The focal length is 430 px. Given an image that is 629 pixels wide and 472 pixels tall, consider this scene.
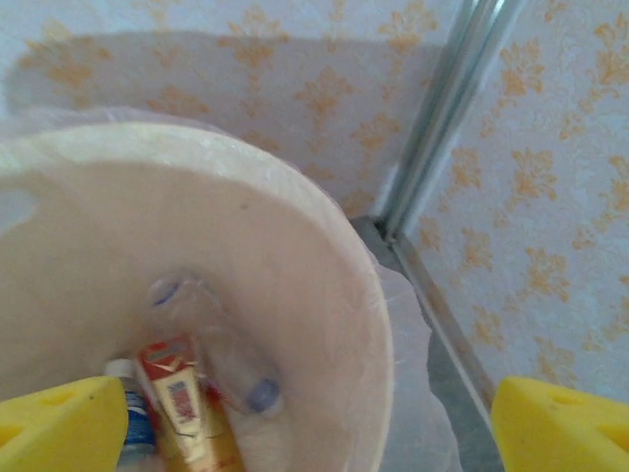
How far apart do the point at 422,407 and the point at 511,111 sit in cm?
31.4

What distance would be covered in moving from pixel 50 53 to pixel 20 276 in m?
0.16

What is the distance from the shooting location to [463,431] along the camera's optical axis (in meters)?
0.47

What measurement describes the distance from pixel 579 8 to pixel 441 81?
0.14m

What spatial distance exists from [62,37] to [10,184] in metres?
0.12

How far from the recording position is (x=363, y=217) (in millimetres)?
628

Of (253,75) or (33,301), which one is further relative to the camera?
(253,75)

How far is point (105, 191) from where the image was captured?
28.2 centimetres

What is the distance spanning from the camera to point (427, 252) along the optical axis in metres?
0.59

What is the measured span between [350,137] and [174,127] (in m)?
0.26

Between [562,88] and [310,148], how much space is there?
24.3 centimetres

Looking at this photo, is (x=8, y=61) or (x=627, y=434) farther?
(x=8, y=61)

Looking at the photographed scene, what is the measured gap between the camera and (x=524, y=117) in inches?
15.21

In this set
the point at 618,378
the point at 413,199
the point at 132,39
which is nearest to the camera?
the point at 132,39

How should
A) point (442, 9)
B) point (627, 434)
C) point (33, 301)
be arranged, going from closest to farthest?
point (627, 434) → point (33, 301) → point (442, 9)

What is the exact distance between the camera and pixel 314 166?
0.50m

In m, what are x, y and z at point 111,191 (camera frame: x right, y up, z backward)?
(-0.135, 0.029, -0.284)

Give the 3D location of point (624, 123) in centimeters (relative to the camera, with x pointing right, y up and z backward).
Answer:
(21.9, 8.0, -30.5)

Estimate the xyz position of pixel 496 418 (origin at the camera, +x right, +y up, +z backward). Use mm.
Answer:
(39, -39, -93)

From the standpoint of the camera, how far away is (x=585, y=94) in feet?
1.07

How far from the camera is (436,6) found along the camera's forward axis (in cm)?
38.1

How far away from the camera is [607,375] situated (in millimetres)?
364

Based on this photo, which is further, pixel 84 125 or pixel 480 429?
pixel 480 429
